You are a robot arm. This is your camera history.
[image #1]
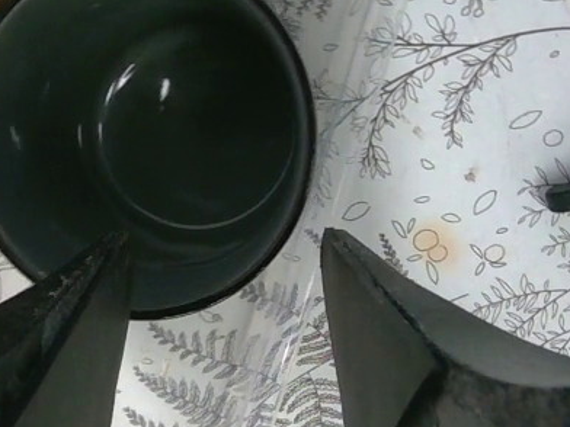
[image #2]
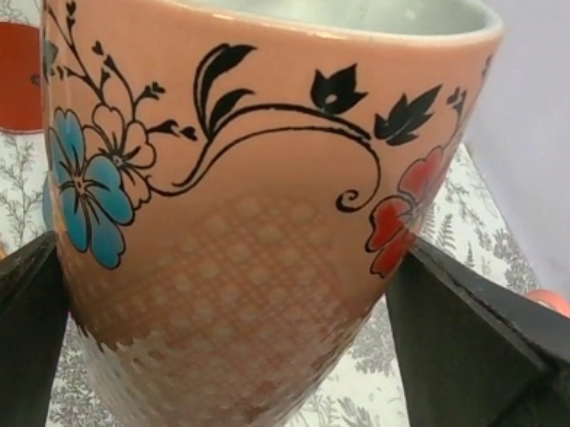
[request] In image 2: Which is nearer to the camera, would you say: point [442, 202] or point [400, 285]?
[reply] point [400, 285]
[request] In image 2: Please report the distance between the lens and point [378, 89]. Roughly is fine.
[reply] 8 cm
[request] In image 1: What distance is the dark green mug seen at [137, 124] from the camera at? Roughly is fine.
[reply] 22 cm
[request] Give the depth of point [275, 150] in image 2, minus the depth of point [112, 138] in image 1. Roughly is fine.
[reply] -14 cm
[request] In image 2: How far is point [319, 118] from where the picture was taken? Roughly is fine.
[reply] 8 cm
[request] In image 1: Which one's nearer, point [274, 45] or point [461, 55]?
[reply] point [274, 45]
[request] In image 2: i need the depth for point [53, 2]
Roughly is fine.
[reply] 8 cm
